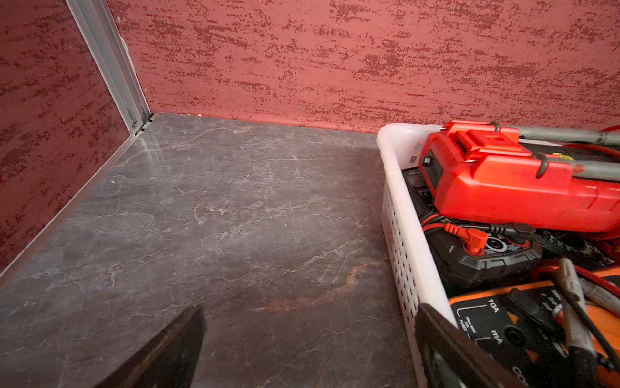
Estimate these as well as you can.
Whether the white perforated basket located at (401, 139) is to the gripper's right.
yes

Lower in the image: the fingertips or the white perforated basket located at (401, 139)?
the fingertips

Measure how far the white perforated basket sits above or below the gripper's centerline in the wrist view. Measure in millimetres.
up by 31mm

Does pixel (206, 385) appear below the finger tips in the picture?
yes

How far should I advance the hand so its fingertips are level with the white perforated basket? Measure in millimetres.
166mm

